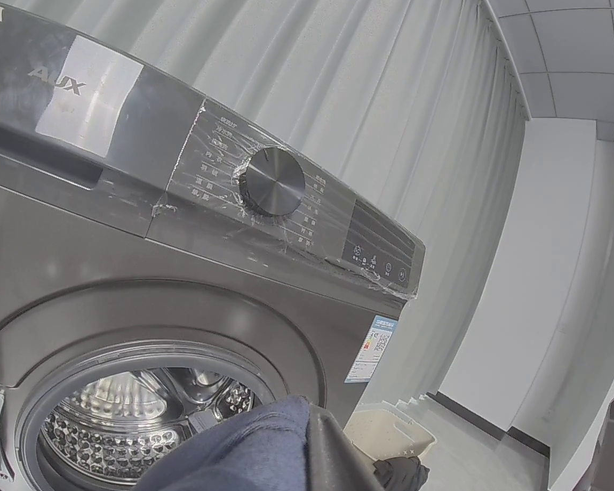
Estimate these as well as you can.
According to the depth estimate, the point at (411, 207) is 129 centimeters from the camera.
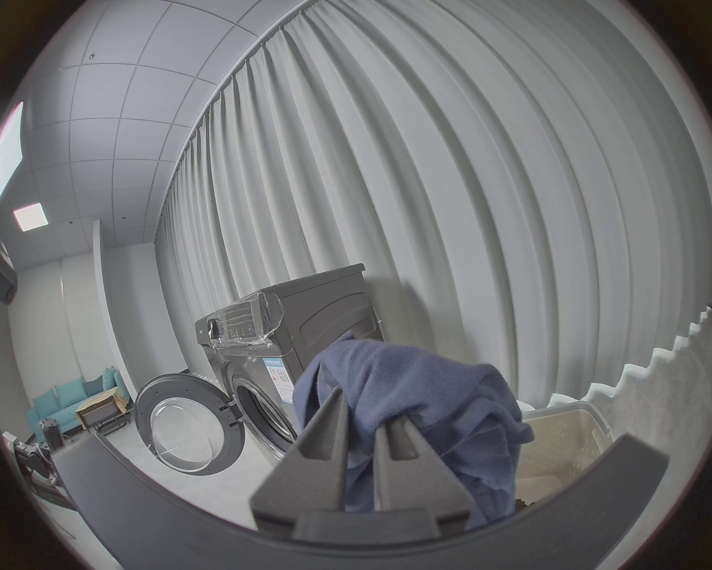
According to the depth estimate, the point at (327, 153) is 75 centimeters from the camera.
